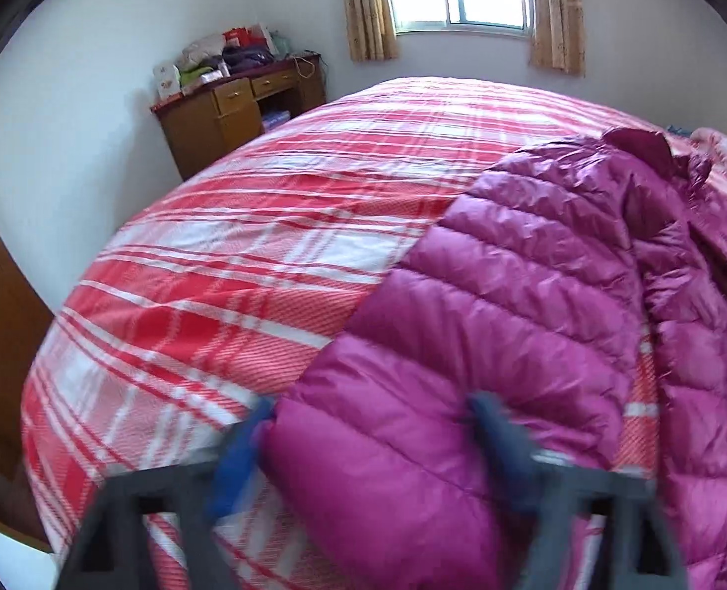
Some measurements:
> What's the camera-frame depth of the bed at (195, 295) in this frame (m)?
0.179 m from the camera.
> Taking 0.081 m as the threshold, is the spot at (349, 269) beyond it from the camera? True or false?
true
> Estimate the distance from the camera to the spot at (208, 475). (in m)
0.062 m from the camera.
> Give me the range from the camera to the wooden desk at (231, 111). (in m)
1.343 m from the camera.
